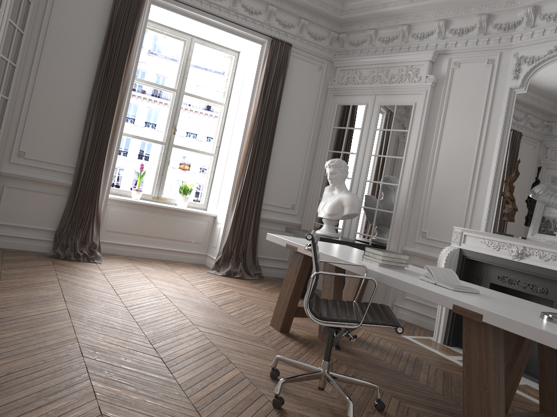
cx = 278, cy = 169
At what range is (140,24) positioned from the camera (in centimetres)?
548

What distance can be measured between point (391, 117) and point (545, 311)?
3628 millimetres

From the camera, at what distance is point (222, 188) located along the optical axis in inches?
255

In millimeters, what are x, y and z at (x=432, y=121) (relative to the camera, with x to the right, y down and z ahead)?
(1811, -567, 5647)

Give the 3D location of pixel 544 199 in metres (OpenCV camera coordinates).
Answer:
(1.39, 0.16, 2.51)

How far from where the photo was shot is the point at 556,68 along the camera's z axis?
15.2 feet

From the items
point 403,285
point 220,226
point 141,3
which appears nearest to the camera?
point 403,285

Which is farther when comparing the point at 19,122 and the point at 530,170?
the point at 19,122

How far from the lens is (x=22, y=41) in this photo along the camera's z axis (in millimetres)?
4761

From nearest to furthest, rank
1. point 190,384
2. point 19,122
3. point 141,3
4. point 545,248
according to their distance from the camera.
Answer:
1. point 190,384
2. point 545,248
3. point 19,122
4. point 141,3

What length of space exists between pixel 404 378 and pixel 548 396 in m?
0.98

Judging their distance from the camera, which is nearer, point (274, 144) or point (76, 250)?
point (76, 250)

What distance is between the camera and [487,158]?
512cm

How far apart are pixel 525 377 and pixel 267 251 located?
339cm

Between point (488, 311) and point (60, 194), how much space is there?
14.8 feet

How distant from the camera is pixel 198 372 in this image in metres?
2.77

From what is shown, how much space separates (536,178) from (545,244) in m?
0.85

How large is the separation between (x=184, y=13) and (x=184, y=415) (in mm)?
4743

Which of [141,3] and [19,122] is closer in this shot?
[19,122]

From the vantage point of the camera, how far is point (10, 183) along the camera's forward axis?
502 centimetres

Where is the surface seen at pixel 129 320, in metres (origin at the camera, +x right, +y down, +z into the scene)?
(-1.07, 1.09, 3.45)

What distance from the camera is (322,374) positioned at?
2.71 meters

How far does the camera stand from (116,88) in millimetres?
5424
